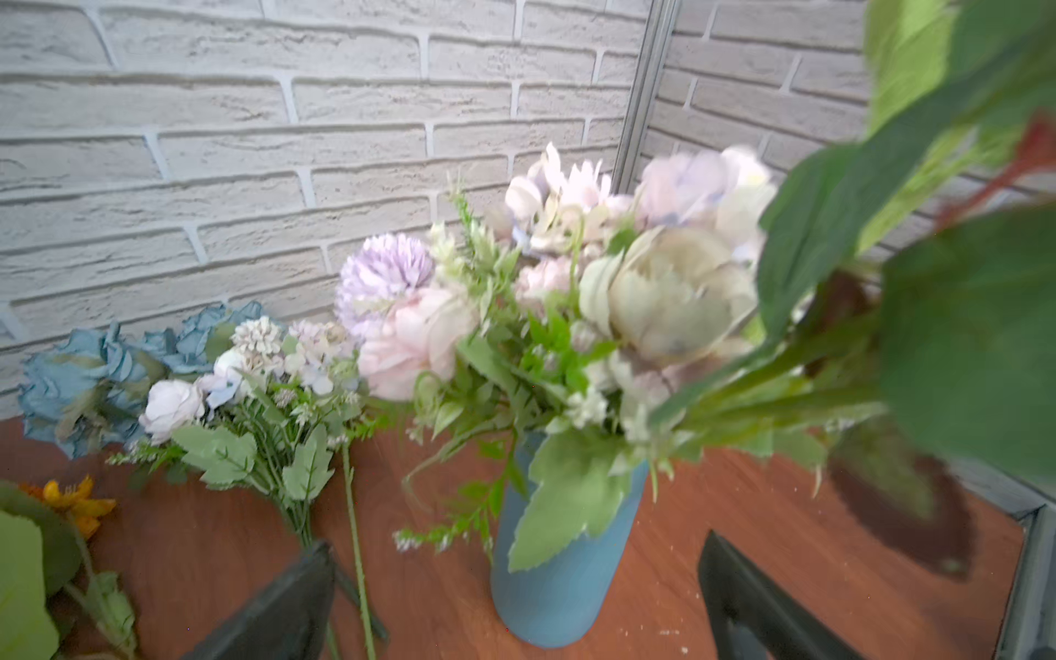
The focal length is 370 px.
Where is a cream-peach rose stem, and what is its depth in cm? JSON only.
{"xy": [361, 578], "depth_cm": 32.2}
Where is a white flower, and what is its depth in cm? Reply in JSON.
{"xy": [174, 400], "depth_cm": 30.9}
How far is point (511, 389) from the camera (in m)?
0.13
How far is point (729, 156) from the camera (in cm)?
13.5
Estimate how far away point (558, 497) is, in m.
0.12
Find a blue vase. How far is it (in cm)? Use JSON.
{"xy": [548, 599], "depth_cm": 26.1}
